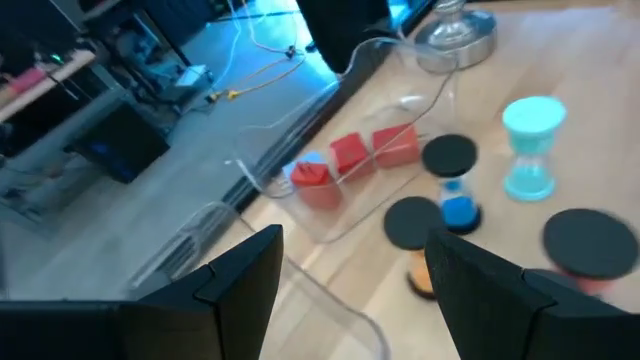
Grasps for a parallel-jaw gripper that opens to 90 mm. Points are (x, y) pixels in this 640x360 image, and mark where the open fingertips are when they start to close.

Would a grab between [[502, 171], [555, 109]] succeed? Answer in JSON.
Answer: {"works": true}

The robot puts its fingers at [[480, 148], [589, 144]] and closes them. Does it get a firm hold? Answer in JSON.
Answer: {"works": true}

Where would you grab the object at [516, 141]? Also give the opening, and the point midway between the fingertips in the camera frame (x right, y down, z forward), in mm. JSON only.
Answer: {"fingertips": [[490, 139], [576, 139]], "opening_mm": 66, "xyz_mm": [187, -39, 290]}

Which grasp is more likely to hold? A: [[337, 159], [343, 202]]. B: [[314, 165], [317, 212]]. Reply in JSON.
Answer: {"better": "B", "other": "slips"}

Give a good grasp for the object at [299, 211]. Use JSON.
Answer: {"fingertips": [[285, 193], [343, 183]]}

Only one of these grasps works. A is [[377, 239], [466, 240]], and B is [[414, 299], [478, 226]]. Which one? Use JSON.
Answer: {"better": "A", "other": "slips"}

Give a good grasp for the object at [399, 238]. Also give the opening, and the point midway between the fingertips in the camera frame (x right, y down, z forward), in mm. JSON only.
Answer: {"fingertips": [[378, 250], [459, 226]], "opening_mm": 68, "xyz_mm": [79, 46, 267]}

